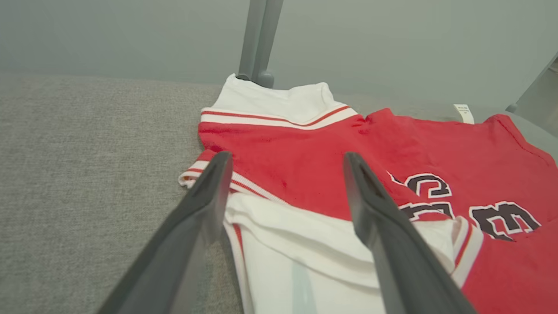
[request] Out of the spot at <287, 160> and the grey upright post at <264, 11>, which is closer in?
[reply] the spot at <287, 160>
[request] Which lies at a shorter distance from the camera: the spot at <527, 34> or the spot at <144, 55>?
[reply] the spot at <144, 55>
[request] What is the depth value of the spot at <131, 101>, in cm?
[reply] 24.4 cm
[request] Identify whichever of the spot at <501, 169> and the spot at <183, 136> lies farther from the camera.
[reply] the spot at <501, 169>
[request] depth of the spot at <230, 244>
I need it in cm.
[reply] 15.9 cm
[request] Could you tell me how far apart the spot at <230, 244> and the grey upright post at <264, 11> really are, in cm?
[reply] 51.6 cm
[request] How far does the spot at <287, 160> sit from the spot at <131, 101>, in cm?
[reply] 14.9 cm
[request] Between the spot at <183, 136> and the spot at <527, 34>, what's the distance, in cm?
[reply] 104.4 cm
